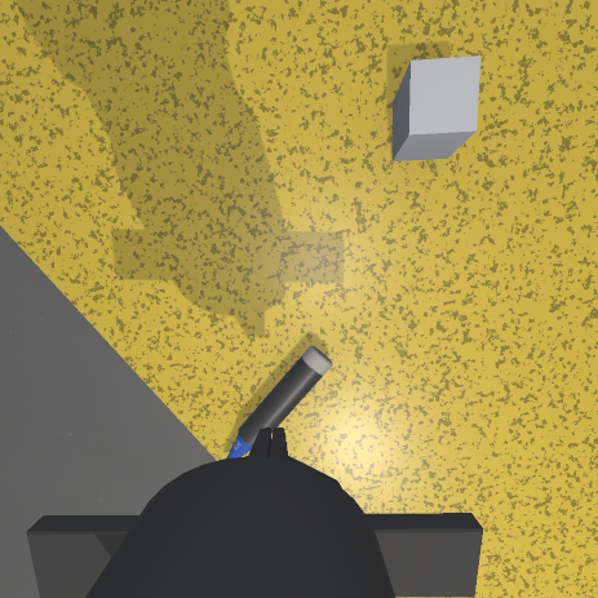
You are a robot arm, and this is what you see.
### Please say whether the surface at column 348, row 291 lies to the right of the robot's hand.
Yes

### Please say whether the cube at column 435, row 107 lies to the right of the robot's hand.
Yes

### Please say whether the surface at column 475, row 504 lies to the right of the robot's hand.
Yes

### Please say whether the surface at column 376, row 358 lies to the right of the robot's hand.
Yes

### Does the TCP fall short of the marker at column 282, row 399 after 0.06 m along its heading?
No

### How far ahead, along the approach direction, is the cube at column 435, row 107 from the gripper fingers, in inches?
1.5 in

